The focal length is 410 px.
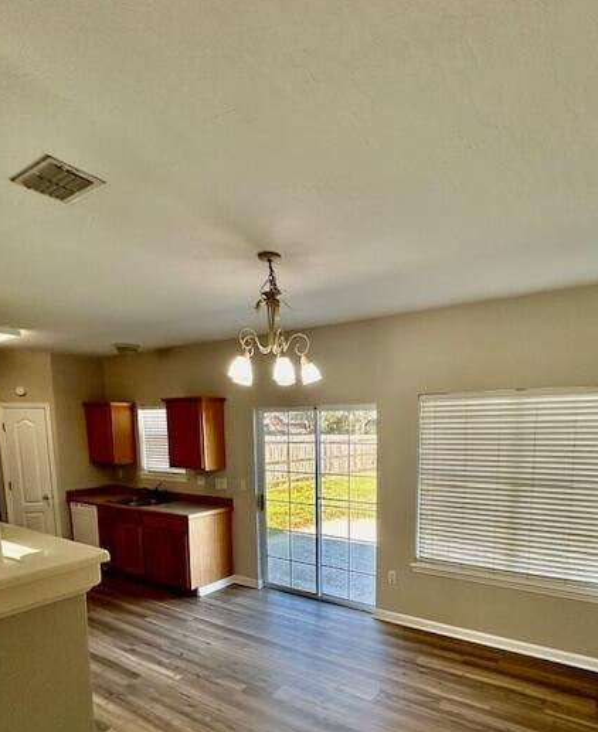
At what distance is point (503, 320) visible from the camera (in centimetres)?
319

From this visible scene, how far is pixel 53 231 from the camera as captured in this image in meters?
1.96

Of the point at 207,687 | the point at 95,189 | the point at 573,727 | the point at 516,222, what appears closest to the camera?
the point at 95,189

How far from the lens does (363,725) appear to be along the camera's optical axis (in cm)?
231

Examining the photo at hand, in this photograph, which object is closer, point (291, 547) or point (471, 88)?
point (471, 88)

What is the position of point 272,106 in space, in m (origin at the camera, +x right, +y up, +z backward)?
(-0.07, 0.70, -1.19)

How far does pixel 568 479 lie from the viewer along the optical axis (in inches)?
112

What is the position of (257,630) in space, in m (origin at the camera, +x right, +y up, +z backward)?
(-0.37, -2.35, -3.47)

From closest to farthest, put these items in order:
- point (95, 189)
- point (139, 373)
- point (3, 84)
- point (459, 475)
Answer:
point (3, 84), point (95, 189), point (459, 475), point (139, 373)

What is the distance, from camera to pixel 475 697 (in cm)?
251

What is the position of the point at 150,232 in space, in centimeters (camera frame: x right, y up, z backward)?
(-68, 60, -198)

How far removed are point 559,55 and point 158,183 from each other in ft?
4.11

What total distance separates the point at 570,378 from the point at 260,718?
3075 mm

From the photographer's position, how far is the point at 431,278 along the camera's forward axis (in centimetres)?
268

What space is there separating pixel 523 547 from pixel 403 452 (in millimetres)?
1152

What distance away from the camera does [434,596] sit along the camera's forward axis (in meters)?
3.33

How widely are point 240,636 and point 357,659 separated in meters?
1.04

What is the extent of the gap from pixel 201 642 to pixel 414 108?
389cm

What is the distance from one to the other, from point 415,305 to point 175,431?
305 cm

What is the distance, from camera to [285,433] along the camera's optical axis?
4400 millimetres

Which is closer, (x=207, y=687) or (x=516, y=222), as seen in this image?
(x=516, y=222)

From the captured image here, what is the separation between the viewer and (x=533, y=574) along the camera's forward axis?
2.94 meters

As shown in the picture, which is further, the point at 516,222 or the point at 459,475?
the point at 459,475
